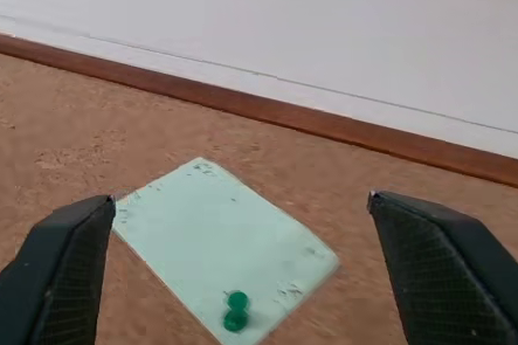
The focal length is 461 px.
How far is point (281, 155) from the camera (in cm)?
20.6
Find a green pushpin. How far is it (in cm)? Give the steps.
Location: (236, 311)
Edges: (233, 332), (241, 291)
Apparent span = sqrt((241 - 233)**2 + (332 - 291)**2) = 42 px
Real span ~ 1.3 cm
Depth = focal length * real span / apparent span = 461 * 1.3 / 42 = 14.3 cm
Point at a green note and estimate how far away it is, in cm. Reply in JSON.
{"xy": [214, 230], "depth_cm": 17.2}
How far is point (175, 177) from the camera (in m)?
0.195
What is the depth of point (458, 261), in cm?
7.0
